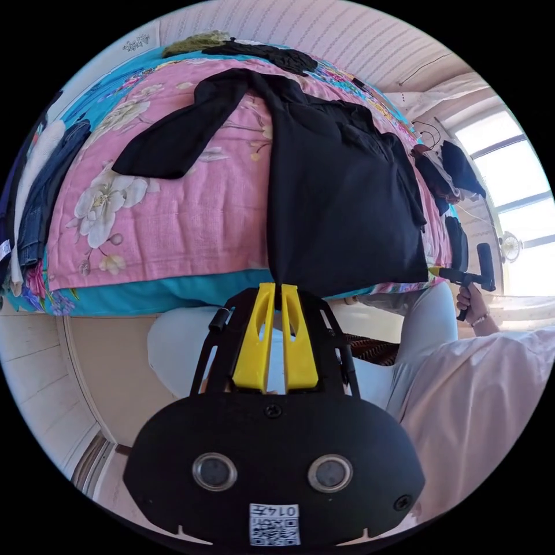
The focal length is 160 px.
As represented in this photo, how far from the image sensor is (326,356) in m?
0.07

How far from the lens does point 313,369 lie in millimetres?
65

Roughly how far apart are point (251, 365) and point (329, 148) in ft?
1.21

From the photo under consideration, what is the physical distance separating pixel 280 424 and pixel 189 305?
0.23 metres

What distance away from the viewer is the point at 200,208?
178mm

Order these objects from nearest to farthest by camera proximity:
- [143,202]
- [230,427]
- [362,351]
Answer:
1. [230,427]
2. [143,202]
3. [362,351]

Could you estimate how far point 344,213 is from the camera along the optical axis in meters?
0.25

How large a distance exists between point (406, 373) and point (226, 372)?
0.35 m

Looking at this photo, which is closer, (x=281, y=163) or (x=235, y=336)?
(x=235, y=336)

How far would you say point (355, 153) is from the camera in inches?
10.85

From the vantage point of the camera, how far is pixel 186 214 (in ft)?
0.57

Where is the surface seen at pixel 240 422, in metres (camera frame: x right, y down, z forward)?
(-0.013, 0.046, 0.042)

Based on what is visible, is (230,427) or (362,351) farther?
(362,351)

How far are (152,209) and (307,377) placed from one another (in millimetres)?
235

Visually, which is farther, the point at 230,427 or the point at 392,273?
the point at 392,273

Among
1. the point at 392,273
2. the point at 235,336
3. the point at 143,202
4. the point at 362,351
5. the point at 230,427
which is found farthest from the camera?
the point at 362,351

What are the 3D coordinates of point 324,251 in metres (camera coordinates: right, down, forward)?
(0.067, -0.049, 0.240)

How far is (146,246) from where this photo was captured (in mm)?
160

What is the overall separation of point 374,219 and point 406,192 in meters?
0.23

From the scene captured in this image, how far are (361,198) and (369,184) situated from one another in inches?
2.44

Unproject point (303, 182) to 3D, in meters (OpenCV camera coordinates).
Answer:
(0.036, -0.156, 0.221)

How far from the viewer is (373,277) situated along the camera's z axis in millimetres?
299

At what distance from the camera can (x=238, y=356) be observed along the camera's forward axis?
7.0cm
